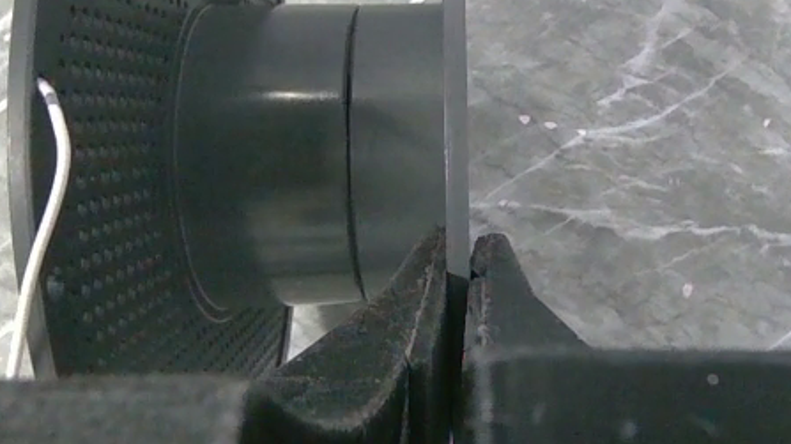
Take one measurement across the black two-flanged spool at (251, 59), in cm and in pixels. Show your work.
True size ≈ 6.8 cm
Edge pixels: (10, 62), (465, 58)
Size in the image = √((465 − 10)² + (62 − 58)²) = 455 px
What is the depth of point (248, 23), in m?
0.181
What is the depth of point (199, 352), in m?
0.177
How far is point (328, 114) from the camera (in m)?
0.171
